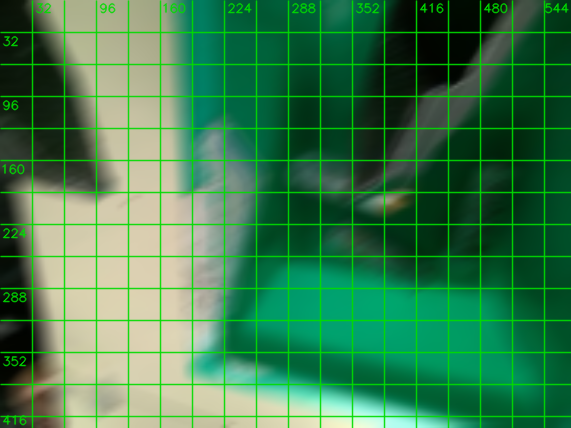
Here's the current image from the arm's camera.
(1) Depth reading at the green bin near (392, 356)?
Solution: Roughly 13 cm
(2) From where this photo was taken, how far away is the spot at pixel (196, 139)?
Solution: Roughly 11 cm
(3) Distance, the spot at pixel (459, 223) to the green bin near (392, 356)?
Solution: Roughly 7 cm
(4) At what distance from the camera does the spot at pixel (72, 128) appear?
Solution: Roughly 8 cm
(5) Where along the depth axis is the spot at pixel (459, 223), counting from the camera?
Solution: Roughly 16 cm
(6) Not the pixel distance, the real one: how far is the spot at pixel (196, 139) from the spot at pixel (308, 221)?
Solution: Roughly 10 cm
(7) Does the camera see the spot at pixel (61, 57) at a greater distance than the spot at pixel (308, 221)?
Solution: No
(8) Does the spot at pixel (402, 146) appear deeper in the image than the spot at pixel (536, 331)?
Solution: No
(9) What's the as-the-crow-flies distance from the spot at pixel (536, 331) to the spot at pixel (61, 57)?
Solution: Roughly 17 cm
